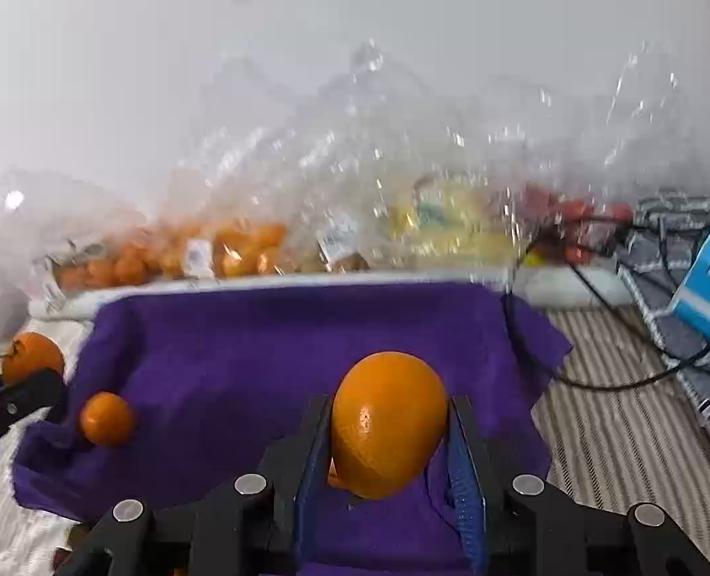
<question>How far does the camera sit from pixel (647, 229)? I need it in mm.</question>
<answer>About 280mm.</answer>
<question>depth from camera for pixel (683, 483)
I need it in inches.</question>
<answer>About 6.1in from the camera.</answer>
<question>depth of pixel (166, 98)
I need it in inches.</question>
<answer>Around 16.2in.</answer>
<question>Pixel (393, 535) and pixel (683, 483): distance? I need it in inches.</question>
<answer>I get 6.5in.</answer>
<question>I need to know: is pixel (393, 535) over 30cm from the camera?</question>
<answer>No</answer>
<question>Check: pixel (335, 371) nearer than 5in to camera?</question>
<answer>No</answer>
